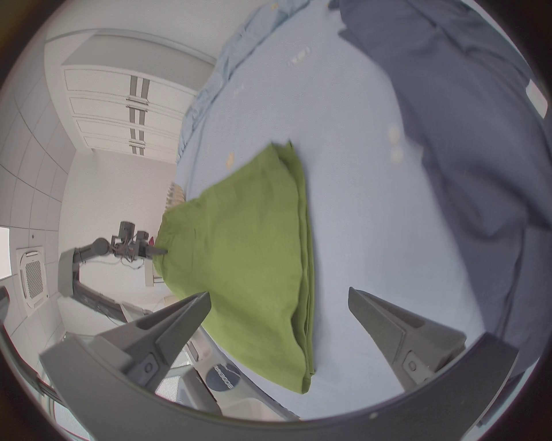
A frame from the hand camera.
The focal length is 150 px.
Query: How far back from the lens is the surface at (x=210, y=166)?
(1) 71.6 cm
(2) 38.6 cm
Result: 2
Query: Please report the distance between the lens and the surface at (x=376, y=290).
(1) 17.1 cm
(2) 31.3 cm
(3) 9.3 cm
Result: 3
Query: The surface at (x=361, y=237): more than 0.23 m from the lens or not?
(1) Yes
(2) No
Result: 2
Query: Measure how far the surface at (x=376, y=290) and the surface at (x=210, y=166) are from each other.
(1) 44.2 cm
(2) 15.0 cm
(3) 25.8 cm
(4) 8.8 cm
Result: 1
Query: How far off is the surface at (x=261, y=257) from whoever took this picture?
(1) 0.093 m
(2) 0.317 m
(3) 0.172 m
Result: 3
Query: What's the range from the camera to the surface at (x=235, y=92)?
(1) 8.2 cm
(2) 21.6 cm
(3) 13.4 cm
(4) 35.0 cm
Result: 4
